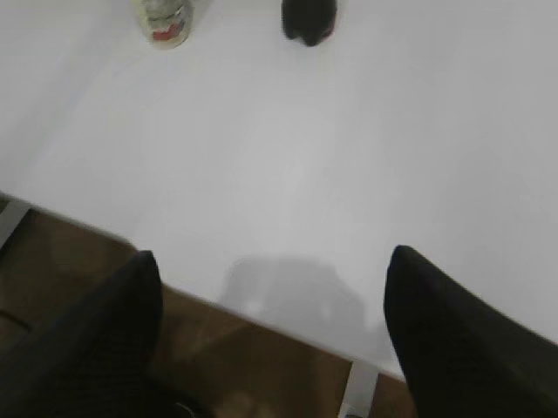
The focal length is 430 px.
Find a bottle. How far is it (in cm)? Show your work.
Position in the image: (166, 19)
Edges: (139, 24), (190, 24)
Span in the image = 190 - 139 = 51 px
True span ~ 5.4 cm
Depth = focal length * true span / span in the image = 430 * 5.4 / 51 = 45.5 cm
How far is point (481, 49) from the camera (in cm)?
46.8
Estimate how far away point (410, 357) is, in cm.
10.5
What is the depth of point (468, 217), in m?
0.377
